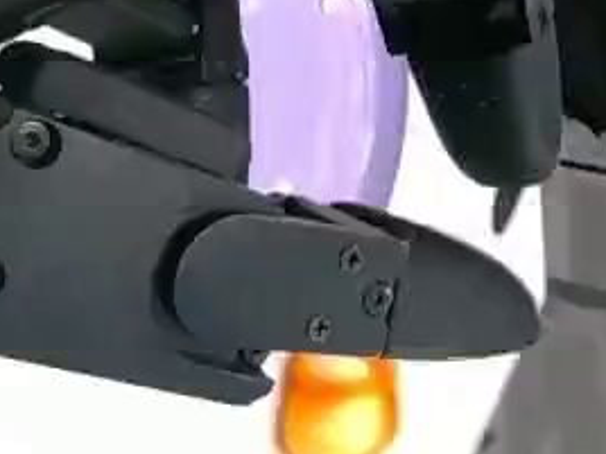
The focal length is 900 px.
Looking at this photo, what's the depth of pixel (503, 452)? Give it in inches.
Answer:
115.7
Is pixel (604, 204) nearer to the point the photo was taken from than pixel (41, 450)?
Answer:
no
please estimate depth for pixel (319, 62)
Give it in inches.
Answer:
16.9
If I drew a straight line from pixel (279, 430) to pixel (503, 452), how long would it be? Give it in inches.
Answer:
103.4
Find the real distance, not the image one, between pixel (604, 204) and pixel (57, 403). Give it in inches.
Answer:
32.6
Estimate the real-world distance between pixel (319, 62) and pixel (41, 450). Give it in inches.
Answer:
8.2
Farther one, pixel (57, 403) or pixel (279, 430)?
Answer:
pixel (279, 430)
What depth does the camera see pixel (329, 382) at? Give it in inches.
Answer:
18.8
